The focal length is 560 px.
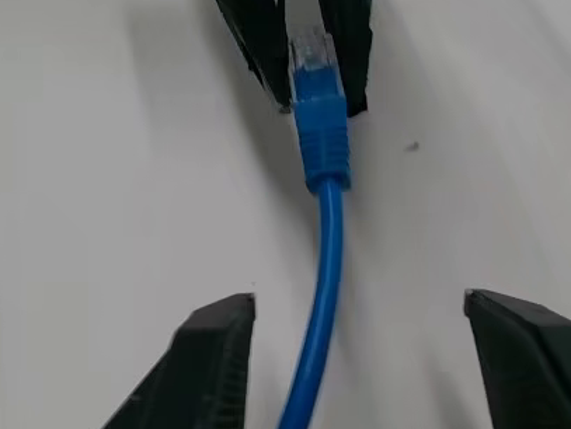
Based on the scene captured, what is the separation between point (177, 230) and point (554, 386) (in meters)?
0.121

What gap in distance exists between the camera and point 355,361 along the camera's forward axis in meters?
0.148

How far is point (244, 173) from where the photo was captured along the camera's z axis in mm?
179

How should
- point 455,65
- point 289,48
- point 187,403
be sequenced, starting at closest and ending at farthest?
point 187,403 → point 289,48 → point 455,65

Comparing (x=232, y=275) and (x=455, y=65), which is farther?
(x=455, y=65)

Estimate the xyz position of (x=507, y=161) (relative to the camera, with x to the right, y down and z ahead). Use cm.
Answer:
(7.8, -1.8, 19.3)

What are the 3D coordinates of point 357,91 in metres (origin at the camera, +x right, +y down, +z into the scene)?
(0.018, -0.030, 0.140)

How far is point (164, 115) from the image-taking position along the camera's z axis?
0.189m

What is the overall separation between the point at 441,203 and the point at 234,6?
0.089 metres

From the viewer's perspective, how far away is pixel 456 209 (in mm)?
180

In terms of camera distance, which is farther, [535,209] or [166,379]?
[535,209]

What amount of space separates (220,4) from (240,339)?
0.091 metres

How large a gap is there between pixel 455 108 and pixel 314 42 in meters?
0.083

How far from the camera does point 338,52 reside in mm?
141

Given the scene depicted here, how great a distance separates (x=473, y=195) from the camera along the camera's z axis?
0.183 m

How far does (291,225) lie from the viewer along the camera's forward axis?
0.560 feet

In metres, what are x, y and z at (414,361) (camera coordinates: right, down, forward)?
(0.036, 0.040, 0.149)

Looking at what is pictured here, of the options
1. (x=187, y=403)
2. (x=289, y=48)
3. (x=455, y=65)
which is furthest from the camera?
(x=455, y=65)

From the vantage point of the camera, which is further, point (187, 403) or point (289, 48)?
point (289, 48)

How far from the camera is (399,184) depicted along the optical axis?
0.183 metres

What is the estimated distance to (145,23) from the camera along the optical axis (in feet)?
0.685

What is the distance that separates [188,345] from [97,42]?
0.518 feet

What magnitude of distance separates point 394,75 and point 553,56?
2.77 inches
